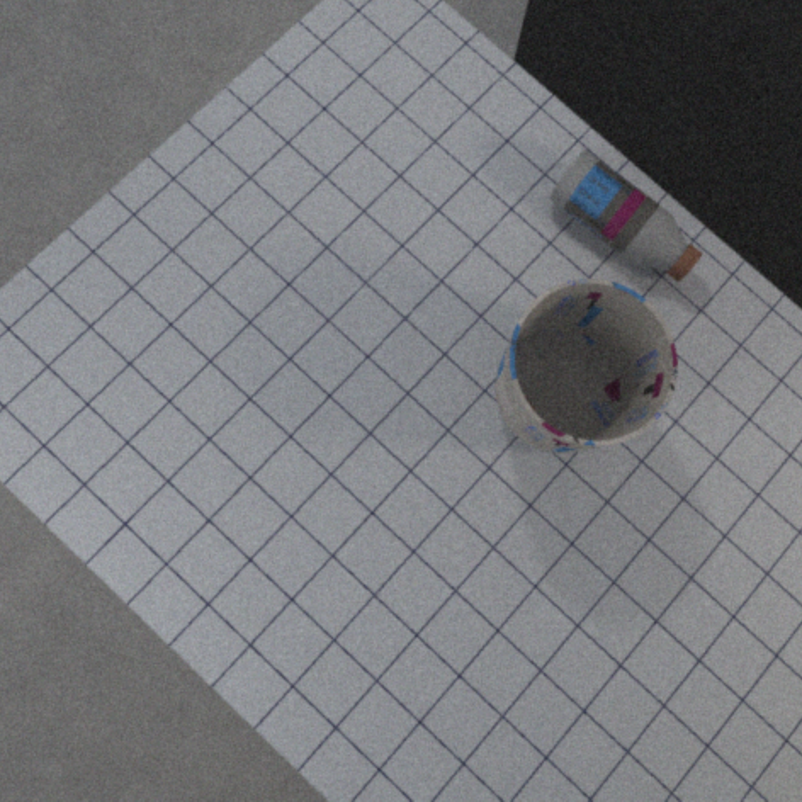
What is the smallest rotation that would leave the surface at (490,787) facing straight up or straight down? around 0 degrees
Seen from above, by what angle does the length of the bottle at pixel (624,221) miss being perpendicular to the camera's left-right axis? around 51 degrees
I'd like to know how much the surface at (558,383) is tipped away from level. around 0 degrees
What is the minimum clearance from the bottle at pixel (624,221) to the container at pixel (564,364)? around 7 centimeters
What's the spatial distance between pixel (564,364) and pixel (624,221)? around 12 centimeters
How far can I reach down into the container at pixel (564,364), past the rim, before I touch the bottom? around 11 centimeters
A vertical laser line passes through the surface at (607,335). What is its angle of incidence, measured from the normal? around 87 degrees
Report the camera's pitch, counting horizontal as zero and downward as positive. around 81 degrees
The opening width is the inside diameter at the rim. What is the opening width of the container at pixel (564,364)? around 11 centimeters
